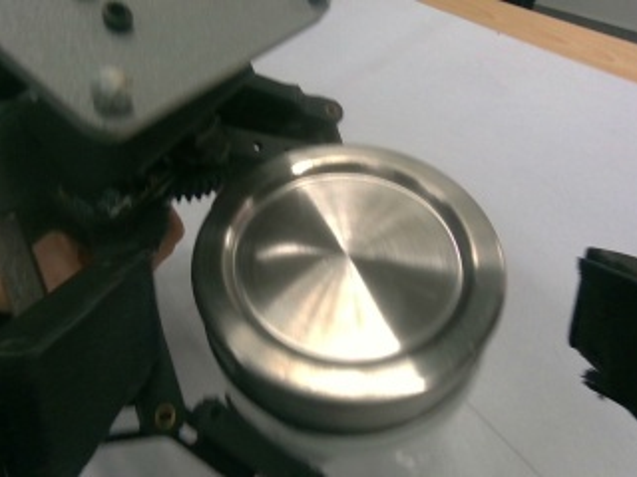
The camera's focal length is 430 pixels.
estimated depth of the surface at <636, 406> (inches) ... 3.1
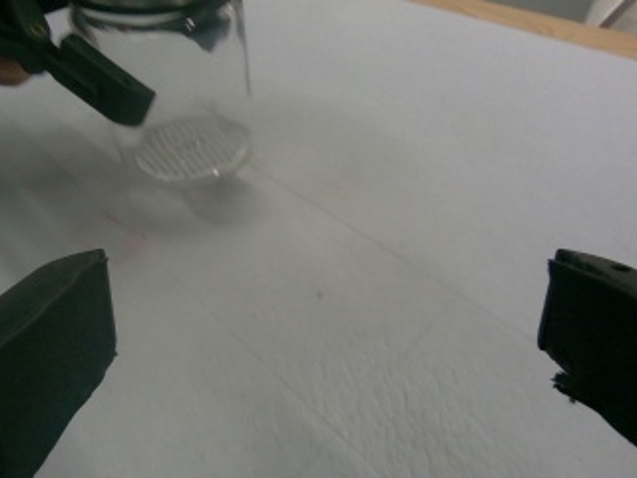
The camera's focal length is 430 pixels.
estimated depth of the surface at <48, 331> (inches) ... 2.5
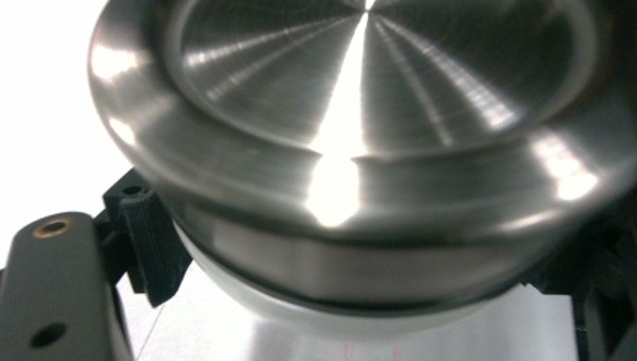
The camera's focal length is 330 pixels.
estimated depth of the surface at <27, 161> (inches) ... 7.5
